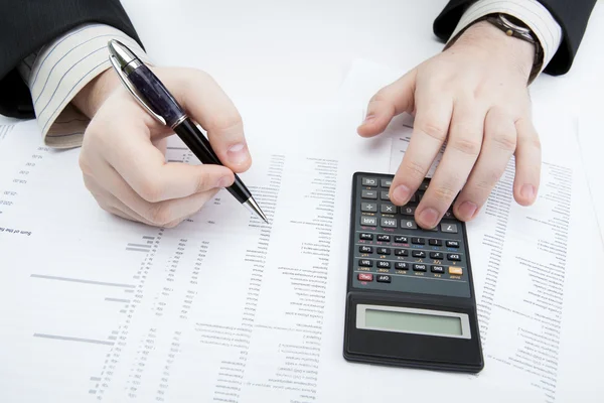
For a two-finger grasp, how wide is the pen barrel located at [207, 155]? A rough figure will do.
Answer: 1 cm.
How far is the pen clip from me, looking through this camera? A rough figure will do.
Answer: 36 cm.
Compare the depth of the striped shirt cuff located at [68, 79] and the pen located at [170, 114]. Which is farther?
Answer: The striped shirt cuff.
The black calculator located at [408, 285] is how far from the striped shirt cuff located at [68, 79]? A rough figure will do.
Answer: 26 cm.
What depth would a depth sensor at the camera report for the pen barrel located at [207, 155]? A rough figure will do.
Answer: 37 cm.
